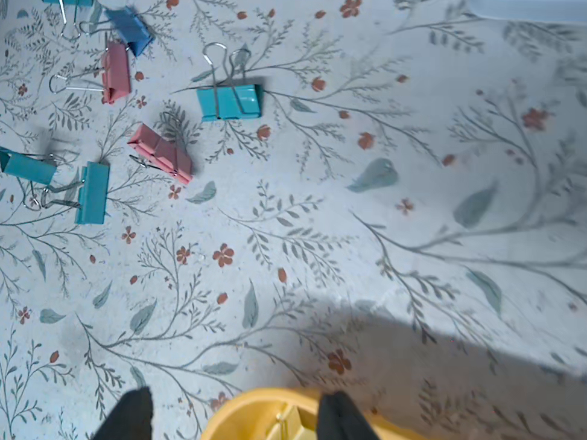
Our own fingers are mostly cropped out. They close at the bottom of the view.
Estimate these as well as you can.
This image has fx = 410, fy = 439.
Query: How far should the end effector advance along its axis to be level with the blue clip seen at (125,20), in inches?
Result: About 13.9 inches.
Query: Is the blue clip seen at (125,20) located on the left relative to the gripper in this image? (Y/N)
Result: Y.
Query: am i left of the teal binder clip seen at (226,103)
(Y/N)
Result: N.
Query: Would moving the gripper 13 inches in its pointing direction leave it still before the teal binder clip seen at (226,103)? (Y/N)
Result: N.
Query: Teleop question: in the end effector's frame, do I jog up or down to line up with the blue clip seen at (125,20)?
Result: Up.
